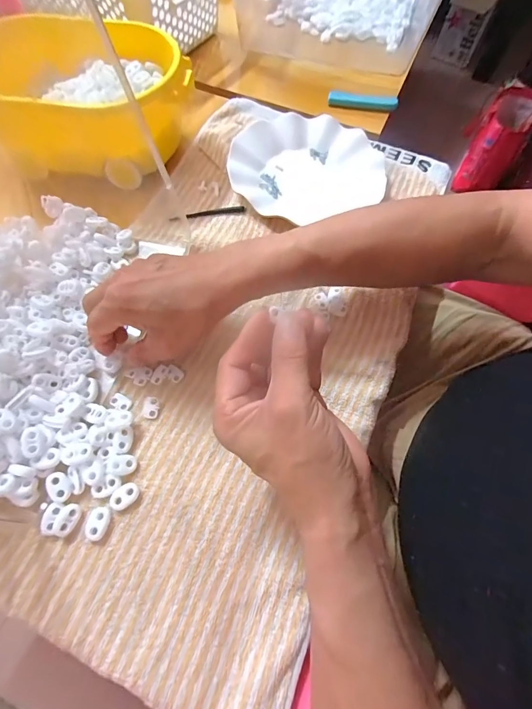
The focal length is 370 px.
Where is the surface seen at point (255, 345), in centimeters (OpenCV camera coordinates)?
(-0.7, -0.7, 24.0)

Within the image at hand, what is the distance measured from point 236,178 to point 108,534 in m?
0.37

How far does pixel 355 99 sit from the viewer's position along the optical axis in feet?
1.72

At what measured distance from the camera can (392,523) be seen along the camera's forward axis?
0.35m

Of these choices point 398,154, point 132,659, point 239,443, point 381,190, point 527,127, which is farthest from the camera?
point 527,127

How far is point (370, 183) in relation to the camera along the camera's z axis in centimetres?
43.3

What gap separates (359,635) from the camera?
208 millimetres

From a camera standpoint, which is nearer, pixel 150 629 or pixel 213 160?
pixel 150 629

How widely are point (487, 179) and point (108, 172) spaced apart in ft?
3.94

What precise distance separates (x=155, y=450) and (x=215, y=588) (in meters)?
0.11

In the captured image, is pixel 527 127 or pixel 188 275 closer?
pixel 188 275

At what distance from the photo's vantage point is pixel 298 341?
9.06 inches

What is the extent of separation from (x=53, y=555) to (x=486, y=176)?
1.40 metres

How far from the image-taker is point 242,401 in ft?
0.78

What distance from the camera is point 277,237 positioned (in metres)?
0.30

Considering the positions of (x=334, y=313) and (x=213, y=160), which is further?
(x=213, y=160)

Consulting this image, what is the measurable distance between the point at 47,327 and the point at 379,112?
52.3cm

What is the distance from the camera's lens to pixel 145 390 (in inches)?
13.03

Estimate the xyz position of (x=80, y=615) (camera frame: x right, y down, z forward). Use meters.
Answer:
(-0.130, 0.182, 0.271)

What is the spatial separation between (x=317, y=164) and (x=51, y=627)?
1.709ft

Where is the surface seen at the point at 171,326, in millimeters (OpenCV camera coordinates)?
(-74, -23, 287)

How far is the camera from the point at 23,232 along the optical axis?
34.7cm

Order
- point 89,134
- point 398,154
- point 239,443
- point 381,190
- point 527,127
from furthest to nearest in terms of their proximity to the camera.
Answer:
point 527,127
point 398,154
point 381,190
point 89,134
point 239,443
